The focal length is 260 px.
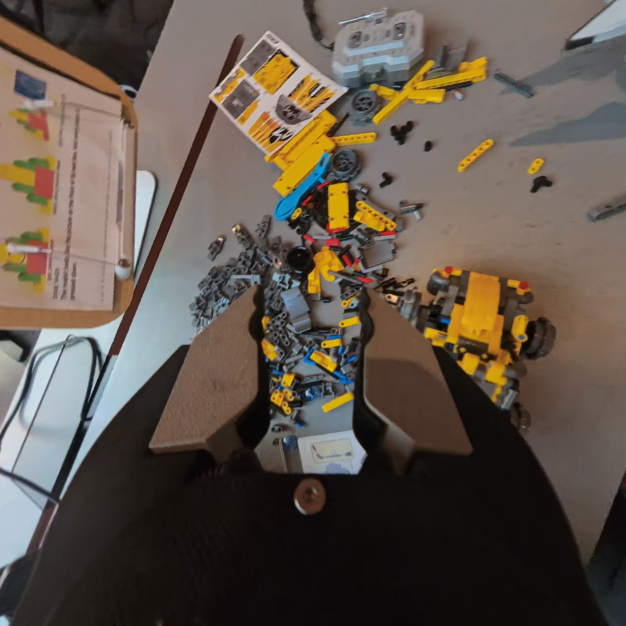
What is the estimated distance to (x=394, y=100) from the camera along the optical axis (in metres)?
0.315

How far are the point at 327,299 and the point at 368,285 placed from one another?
51 millimetres

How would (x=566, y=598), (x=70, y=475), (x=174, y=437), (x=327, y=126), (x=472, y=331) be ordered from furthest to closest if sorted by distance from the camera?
(x=70, y=475)
(x=327, y=126)
(x=472, y=331)
(x=174, y=437)
(x=566, y=598)

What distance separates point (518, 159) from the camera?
0.915 ft

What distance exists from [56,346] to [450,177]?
616 mm

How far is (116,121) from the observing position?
1.115 ft

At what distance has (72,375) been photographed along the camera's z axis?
41.8 cm

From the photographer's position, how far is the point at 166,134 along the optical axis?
42.3cm

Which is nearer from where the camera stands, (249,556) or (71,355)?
(249,556)

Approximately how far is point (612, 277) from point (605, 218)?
5.9 centimetres

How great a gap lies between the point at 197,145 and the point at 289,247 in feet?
0.774

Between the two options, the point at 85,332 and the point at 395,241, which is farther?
the point at 85,332

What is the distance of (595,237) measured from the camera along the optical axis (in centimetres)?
25.3

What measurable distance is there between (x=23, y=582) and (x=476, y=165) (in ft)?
2.324

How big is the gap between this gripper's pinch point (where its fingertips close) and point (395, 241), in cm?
19.4

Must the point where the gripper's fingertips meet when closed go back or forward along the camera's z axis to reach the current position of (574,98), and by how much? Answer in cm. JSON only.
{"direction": "forward", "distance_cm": 11.8}

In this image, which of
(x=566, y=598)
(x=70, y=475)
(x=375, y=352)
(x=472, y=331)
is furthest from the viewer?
(x=70, y=475)

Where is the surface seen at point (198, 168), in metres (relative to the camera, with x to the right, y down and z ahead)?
(-0.174, -0.219, 0.398)

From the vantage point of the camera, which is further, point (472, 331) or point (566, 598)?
point (472, 331)

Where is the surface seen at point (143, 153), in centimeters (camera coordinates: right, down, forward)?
(-28.0, -26.4, 43.3)

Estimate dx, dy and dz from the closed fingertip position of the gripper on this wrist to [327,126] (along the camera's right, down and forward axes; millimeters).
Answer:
(19, -218, 176)

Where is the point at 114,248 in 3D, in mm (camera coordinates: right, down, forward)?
(-240, -78, 319)

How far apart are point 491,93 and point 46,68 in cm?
51.1

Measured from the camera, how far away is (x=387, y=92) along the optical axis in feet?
1.051

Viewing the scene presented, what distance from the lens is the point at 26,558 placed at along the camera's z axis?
314mm

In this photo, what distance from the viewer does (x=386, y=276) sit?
30.2 cm

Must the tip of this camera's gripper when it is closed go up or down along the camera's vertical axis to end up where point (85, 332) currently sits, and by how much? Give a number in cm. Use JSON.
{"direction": "down", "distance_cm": 4.6}
